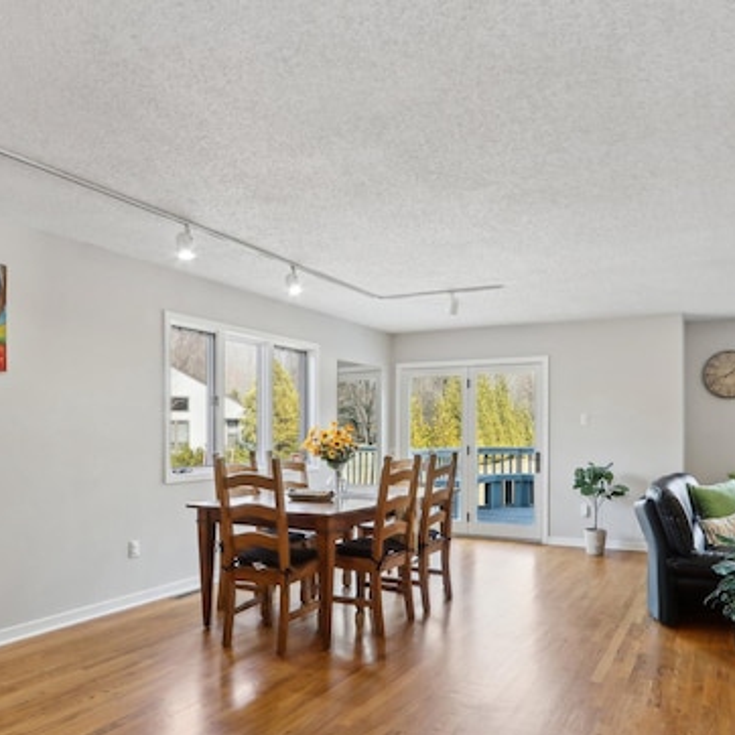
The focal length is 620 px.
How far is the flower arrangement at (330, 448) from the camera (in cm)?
395.1
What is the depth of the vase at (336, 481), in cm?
401.0
